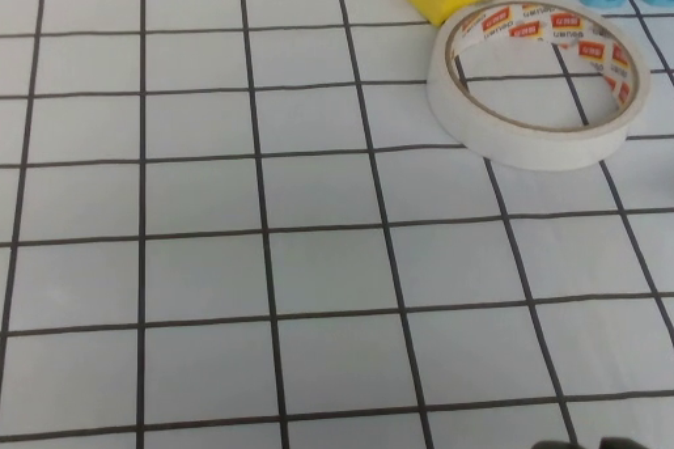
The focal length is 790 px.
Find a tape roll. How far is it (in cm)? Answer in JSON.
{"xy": [538, 85], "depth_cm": 37.7}
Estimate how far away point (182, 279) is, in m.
0.309
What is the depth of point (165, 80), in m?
0.371
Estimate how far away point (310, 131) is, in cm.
35.5
